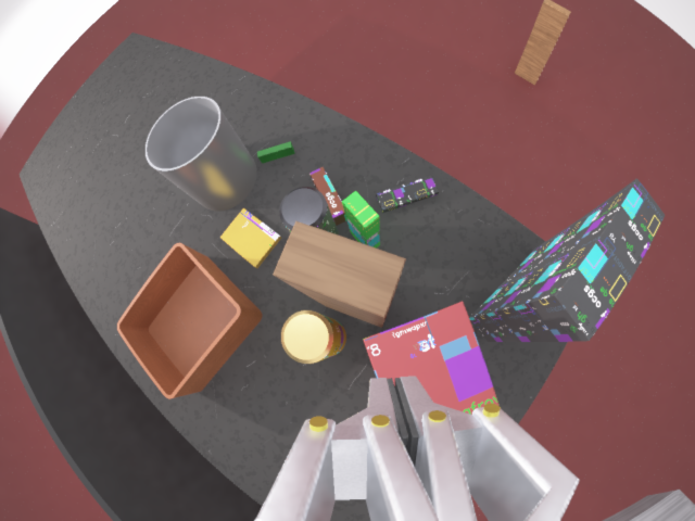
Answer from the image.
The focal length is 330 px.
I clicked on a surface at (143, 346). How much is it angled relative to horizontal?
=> roughly 90°
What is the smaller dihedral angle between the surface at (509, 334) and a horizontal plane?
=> roughly 90°
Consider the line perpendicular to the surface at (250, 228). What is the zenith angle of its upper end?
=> roughly 0°
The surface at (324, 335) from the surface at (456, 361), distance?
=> roughly 6.1 inches
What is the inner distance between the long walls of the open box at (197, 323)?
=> roughly 5.4 inches
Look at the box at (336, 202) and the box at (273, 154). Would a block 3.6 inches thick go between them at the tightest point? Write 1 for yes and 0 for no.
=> 0
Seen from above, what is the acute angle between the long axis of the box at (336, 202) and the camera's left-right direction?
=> roughly 64°
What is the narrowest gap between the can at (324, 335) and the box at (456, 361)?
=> roughly 1.4 inches
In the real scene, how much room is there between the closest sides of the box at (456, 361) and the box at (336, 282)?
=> roughly 0.3 inches
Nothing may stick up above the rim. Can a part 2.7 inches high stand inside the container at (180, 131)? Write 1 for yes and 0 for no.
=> 1
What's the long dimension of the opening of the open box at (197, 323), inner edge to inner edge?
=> roughly 6.3 inches
